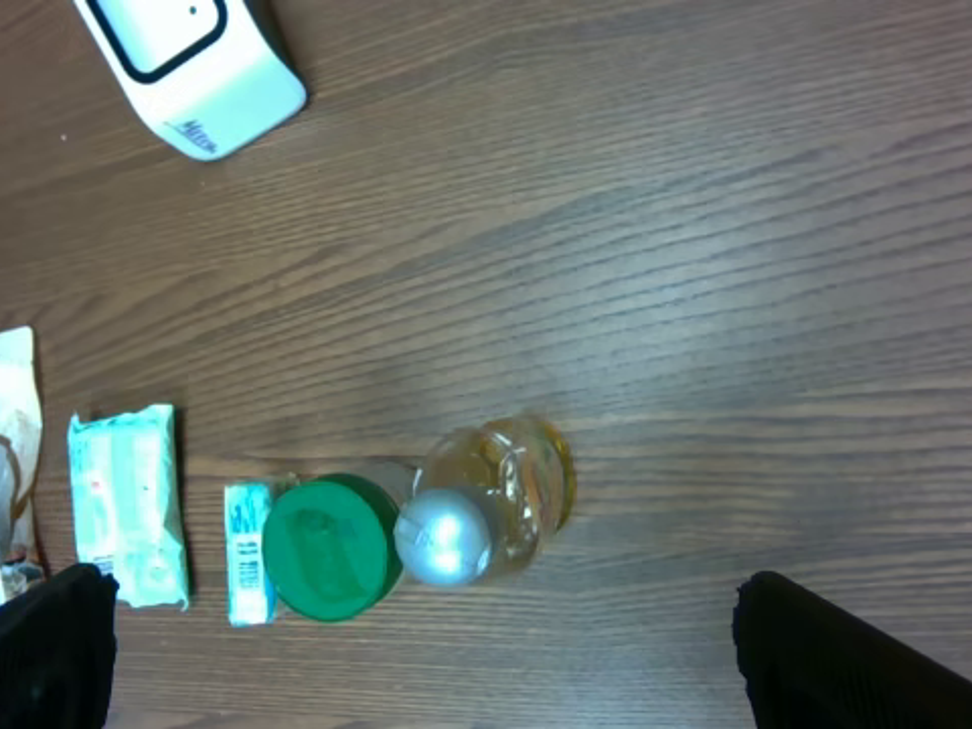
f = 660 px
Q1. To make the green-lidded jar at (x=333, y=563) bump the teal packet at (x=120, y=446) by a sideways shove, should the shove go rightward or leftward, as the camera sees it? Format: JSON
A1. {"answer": "leftward"}

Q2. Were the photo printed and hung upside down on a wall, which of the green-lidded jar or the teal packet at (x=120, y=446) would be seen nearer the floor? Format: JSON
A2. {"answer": "the teal packet"}

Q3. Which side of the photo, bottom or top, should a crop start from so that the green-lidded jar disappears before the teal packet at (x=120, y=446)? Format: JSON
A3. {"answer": "bottom"}

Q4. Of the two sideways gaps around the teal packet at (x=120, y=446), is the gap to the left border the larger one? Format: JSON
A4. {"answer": "no"}

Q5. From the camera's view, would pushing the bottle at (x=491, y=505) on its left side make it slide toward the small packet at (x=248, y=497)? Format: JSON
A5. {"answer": "no"}

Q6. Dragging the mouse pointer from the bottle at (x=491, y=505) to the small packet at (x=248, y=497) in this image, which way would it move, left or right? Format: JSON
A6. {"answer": "left"}

